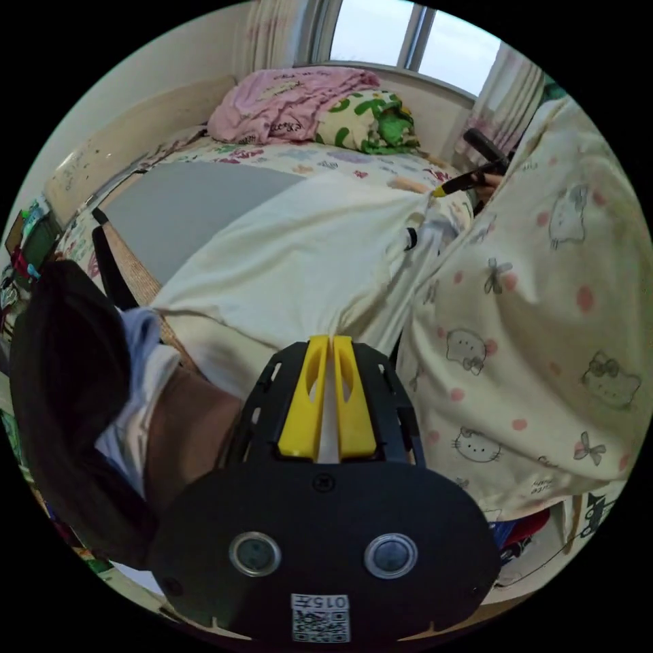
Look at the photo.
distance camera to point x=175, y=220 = 407 millimetres
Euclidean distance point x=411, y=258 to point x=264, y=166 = 692 millimetres
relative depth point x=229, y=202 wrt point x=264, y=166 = -127 millimetres
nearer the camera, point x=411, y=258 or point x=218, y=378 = Point x=218, y=378
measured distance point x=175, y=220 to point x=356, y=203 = 559 millimetres
